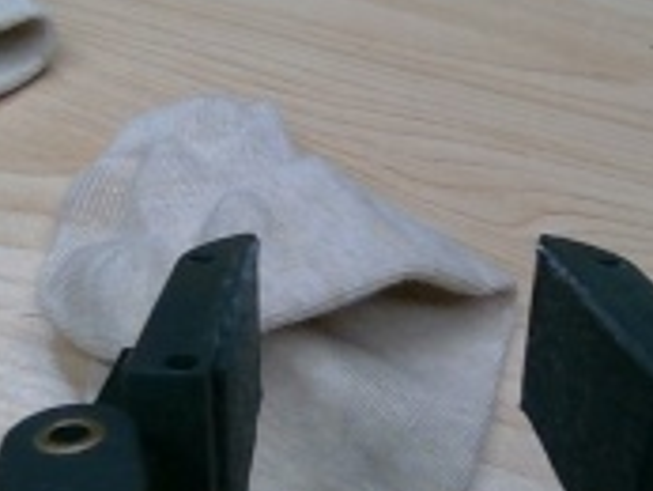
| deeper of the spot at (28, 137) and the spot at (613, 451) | the spot at (28, 137) |
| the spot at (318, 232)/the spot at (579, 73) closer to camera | the spot at (318, 232) |
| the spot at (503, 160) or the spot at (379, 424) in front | the spot at (379, 424) |
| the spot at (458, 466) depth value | 15cm |
